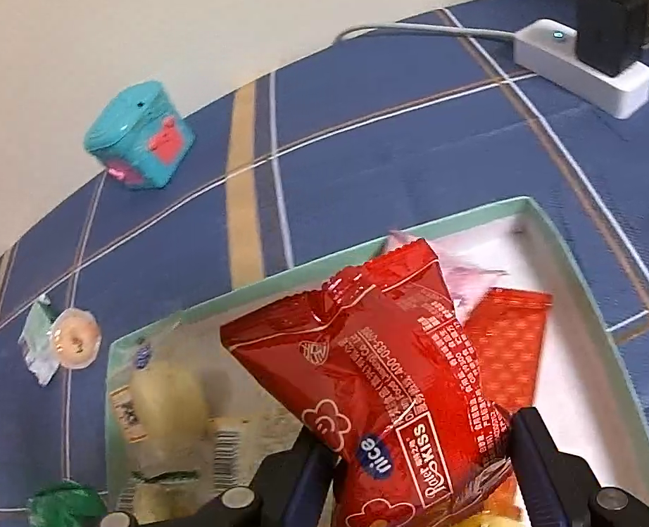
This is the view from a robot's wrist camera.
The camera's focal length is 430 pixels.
**Please report the distance between the lens and the spot at pixel 328,176.
(A) 0.317 metres (B) 0.179 metres**
A

**Please report the distance between the lens and the tray at 581,285.
(A) 0.177 metres (B) 0.330 metres**
A

**Please report the distance between the lens and the red packet at 383,382.
(A) 0.196 metres (B) 0.047 metres (C) 0.096 metres**
C

**Please report the distance between the lens and the spot at pixel 352,76.
(A) 0.384 metres (B) 0.182 metres**
A

